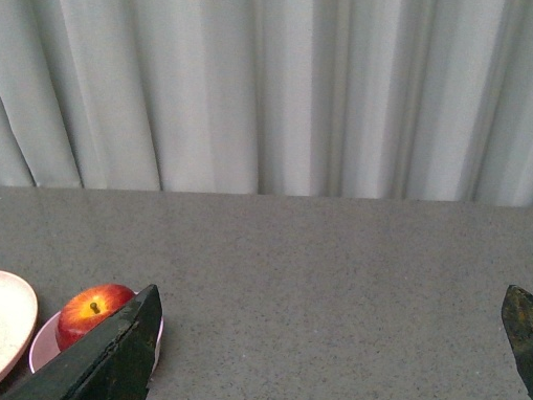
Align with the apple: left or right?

Left

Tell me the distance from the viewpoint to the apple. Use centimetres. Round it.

37 cm

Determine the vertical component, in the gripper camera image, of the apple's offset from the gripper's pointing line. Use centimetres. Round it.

19 cm down

